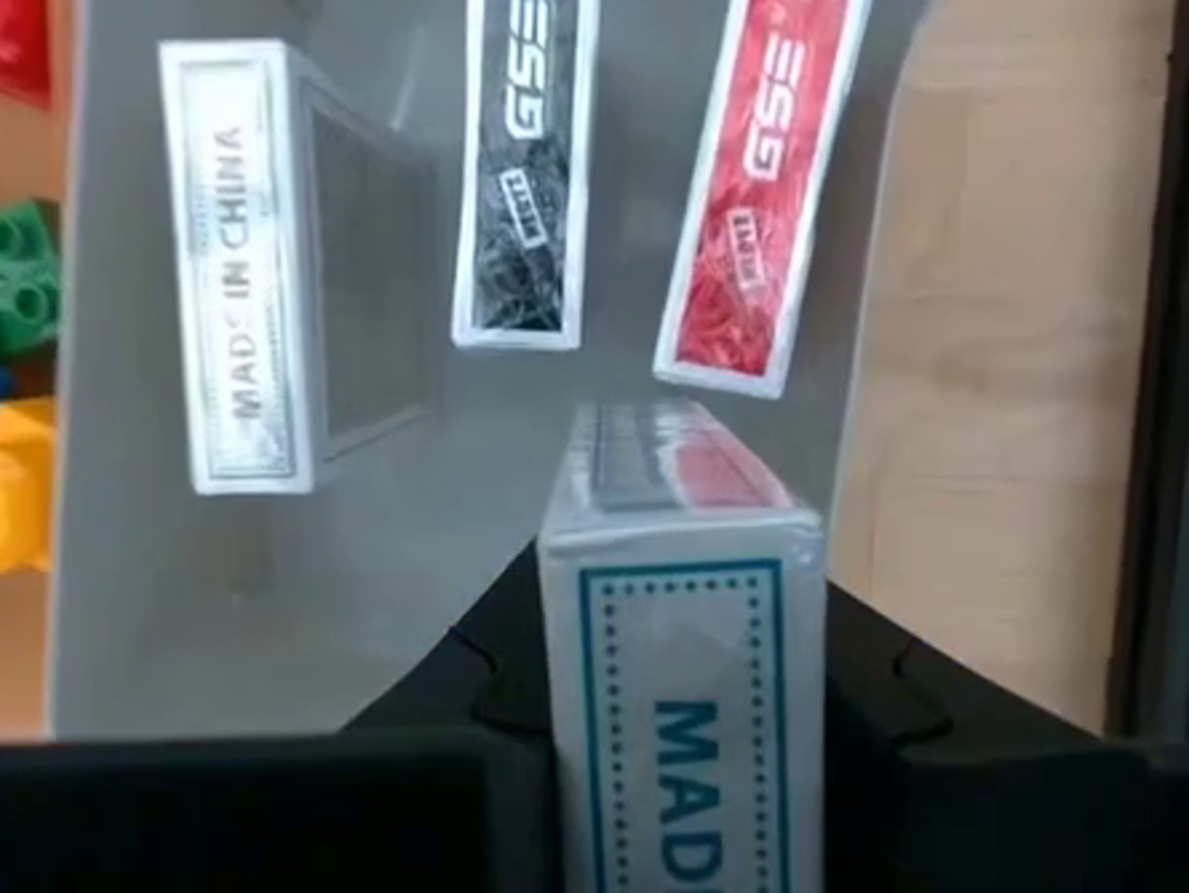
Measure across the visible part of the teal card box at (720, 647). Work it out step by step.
True span: about 1.9 cm
Endpoints: (546, 647), (821, 647)
Span in pixels = 821 - 546 = 275 px
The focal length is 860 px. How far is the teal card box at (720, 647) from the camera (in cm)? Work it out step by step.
Depth = focal length * true span / span in pixels = 860 * 1.9 / 275 = 5.9 cm
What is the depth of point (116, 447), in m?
0.16
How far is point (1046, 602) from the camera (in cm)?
21.5
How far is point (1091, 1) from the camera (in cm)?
19.9
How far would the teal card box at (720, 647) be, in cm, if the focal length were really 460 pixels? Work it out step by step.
Depth = focal length * true span / span in pixels = 460 * 1.9 / 275 = 3.2 cm
